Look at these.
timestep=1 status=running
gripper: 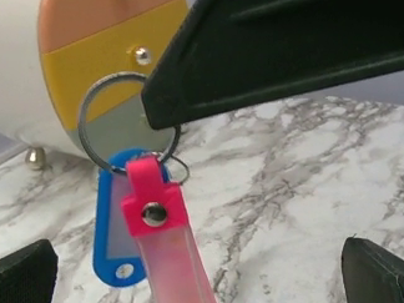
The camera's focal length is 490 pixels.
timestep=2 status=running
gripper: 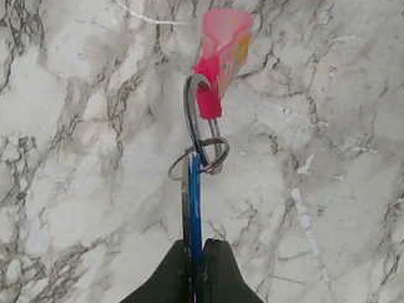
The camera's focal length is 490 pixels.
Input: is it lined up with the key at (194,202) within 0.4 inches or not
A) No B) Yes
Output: A) No
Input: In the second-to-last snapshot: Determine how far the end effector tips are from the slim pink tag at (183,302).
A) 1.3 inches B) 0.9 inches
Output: B) 0.9 inches
